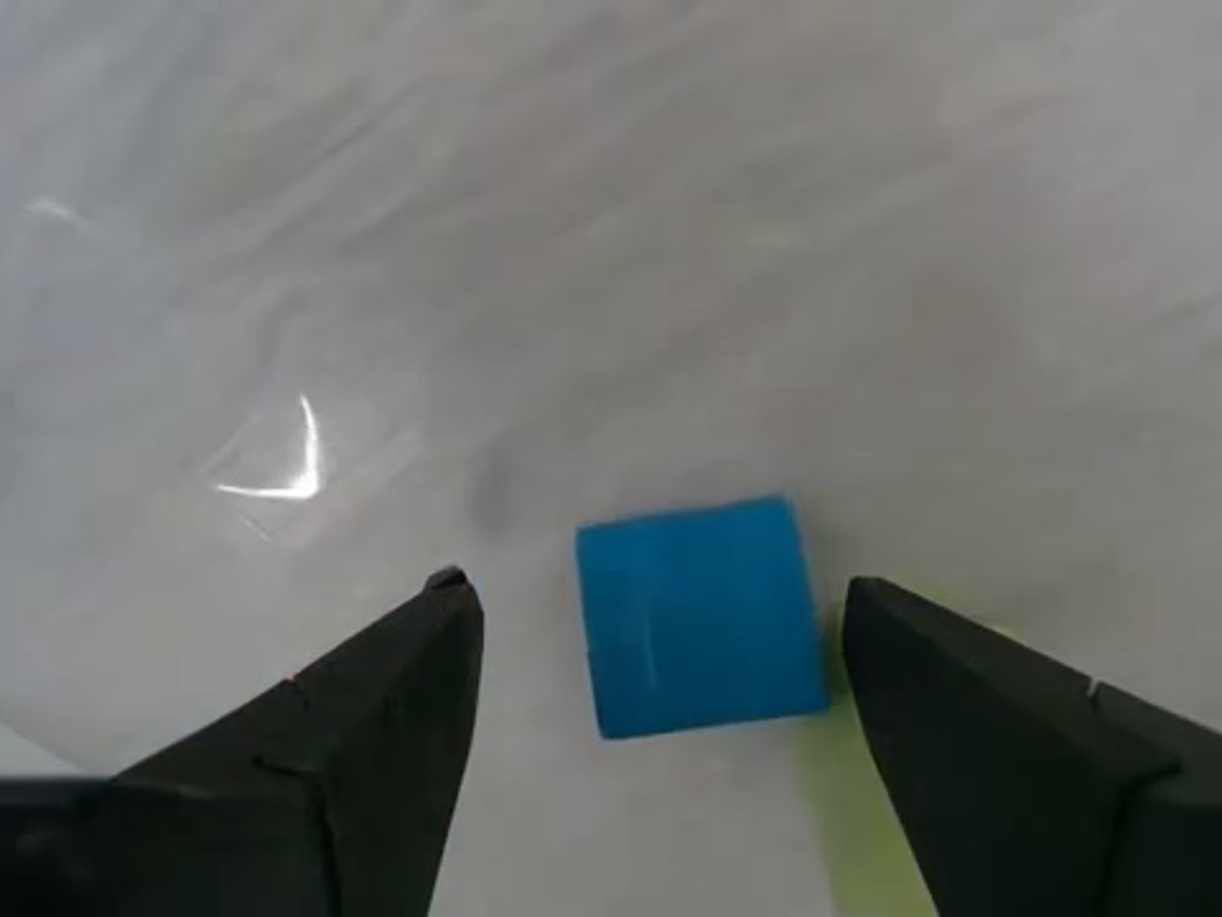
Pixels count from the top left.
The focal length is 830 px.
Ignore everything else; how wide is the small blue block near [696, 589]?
0.029m
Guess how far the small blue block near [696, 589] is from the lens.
0.108m
